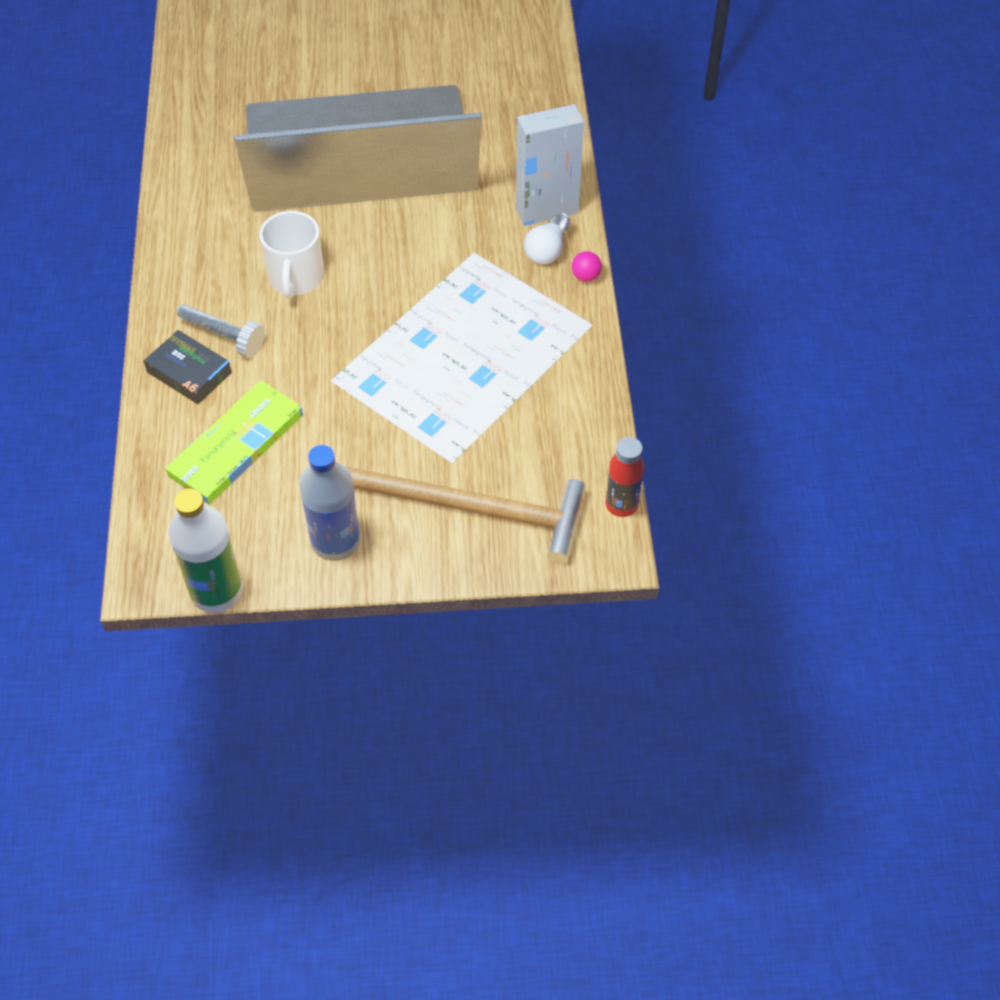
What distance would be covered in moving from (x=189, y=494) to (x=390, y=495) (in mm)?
310

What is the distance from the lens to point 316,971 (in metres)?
2.325

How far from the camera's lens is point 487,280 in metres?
2.051

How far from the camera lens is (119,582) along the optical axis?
5.832ft

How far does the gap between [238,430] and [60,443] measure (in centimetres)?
114.6

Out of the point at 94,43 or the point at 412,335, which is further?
the point at 94,43

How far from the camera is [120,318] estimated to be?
121.05 inches

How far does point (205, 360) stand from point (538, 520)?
0.500 meters

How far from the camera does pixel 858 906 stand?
2.387 metres

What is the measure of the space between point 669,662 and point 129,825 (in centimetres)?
97.4

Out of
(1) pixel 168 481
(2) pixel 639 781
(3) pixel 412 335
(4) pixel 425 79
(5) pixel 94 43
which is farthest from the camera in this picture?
(5) pixel 94 43

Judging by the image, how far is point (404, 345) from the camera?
1.985 metres

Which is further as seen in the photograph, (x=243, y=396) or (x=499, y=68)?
(x=499, y=68)

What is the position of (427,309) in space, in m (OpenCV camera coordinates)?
(-0.100, -0.262, 2.021)

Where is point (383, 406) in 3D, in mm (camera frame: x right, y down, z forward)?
(-153, -123, 1927)

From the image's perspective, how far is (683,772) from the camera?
99.01 inches

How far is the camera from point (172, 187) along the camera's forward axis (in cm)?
214.9
